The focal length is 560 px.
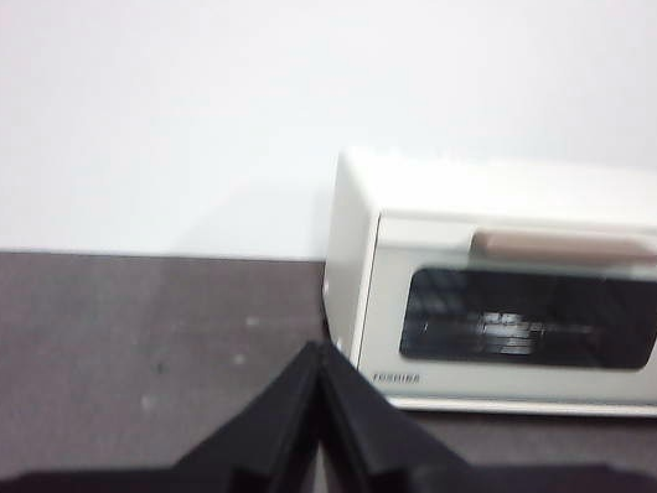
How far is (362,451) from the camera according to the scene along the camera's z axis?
0.08 metres

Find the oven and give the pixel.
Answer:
(520, 300)

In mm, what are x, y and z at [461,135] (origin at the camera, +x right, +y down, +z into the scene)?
(183, -153, 780)

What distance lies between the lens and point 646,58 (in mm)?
779

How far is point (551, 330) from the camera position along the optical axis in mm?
477

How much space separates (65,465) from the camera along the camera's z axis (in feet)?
1.35

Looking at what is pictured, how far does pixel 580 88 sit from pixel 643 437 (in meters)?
0.47

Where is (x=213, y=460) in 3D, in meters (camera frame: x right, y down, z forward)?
(-0.016, 0.030, 0.080)

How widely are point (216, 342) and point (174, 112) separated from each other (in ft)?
1.01

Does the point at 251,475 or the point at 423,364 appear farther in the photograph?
the point at 423,364

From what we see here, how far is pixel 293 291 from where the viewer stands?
71.5 cm

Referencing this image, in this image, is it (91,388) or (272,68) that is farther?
(272,68)

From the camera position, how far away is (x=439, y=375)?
48.0cm

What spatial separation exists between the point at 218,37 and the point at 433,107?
0.958 ft

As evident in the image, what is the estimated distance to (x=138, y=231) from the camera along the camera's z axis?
759 millimetres

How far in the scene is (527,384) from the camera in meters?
0.49

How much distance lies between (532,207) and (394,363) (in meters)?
0.17

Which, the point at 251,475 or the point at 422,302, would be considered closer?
the point at 251,475
